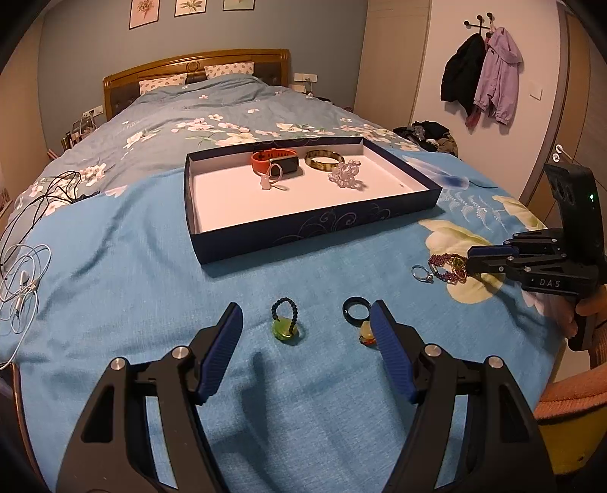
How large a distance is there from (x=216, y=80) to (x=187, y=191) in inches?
73.69

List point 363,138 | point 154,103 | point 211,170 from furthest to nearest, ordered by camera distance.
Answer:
point 154,103 > point 363,138 > point 211,170

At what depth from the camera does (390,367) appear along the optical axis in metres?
0.08

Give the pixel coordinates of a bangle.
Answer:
(324, 160)

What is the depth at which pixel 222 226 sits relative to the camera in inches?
8.57

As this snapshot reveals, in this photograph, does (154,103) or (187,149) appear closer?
(187,149)

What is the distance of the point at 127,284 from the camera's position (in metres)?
0.15

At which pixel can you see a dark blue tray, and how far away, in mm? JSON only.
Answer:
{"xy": [315, 228], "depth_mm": 210}

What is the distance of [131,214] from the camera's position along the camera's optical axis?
21.5 cm

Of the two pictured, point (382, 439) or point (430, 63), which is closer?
point (382, 439)

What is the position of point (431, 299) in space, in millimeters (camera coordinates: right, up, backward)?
(106, -46, -173)

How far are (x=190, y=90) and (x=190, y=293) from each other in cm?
190.4

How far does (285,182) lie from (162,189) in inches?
6.49

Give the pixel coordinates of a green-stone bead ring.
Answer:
(285, 322)

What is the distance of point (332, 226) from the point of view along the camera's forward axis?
218mm

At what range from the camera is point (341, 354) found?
137 millimetres

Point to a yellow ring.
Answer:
(366, 334)

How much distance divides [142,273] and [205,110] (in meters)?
1.01

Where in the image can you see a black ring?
[356,309]

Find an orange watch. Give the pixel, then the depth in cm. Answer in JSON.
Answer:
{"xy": [275, 161], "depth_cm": 28.1}

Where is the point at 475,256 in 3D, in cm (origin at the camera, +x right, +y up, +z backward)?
(16.9, -1.1, -18.8)

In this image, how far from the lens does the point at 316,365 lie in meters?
0.13

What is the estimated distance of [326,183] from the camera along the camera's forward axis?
0.974 feet
